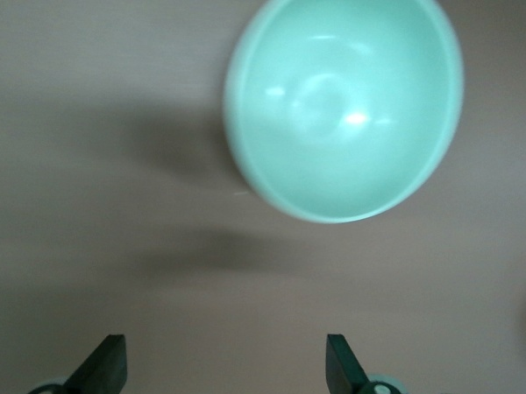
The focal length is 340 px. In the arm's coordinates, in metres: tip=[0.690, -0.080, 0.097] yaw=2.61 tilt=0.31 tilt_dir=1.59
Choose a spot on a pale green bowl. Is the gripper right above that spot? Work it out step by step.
Pale green bowl: pixel (344, 95)
Spot straight below the gripper: (211, 246)
Error right in the image ≈ 0.096 m
Error up in the image ≈ 0.110 m
Image right, in the arm's axes = (cos(yaw), sin(yaw)) = (cos(2.61), sin(2.61)) = (-0.862, 0.507)
Image up, in the arm's axes = (-sin(yaw), cos(yaw)) = (-0.507, -0.862)
Move = error right × image right + error up × image up = 0.096 × (-0.862, 0.507) + 0.110 × (-0.507, -0.862) = (-0.139, -0.046) m
Goal = tip + move = (0.690, -0.080) + (-0.139, -0.046) = (0.551, -0.126) m
Distance to move = √((-0.139)² + (-0.046)²) = 0.146 m
Lined up (within 0.02 m)? 0.146 ≥ 0.02, so no
